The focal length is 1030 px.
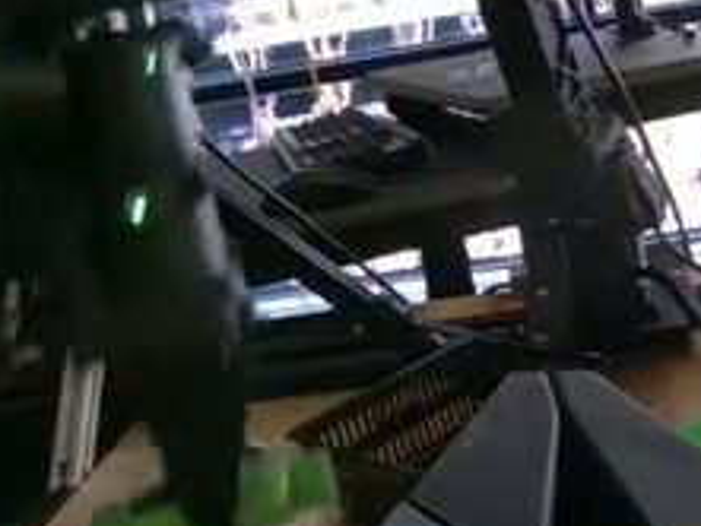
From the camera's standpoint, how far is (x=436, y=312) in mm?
853

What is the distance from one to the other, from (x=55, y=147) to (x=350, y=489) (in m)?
0.262

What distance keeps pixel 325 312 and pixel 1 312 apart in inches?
18.15

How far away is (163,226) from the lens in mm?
394

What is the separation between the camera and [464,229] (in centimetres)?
105.8

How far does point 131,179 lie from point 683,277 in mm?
478

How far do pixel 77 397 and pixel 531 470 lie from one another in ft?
2.243

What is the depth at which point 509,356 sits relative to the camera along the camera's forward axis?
641mm

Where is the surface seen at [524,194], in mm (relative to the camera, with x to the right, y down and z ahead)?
(124, -48, 715)

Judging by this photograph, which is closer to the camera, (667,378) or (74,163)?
(74,163)

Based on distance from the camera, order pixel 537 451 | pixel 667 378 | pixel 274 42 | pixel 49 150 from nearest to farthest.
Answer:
pixel 537 451, pixel 49 150, pixel 667 378, pixel 274 42

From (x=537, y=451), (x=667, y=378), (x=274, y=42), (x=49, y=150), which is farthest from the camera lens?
(x=274, y=42)

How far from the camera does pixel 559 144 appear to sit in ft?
2.218

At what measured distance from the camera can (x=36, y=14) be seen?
400 mm

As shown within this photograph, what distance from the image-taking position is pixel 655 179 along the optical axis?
72.1cm

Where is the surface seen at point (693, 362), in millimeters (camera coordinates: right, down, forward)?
(230, 67, 672)

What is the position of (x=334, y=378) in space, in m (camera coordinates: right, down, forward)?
(-0.009, 0.084, 0.758)

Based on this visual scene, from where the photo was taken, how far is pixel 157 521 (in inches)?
17.71

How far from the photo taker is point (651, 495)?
7.4 cm

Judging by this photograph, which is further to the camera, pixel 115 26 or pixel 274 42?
pixel 274 42

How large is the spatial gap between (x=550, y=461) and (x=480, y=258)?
0.992 metres

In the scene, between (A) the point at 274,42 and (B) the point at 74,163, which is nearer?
(B) the point at 74,163

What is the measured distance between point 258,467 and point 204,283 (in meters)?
0.113
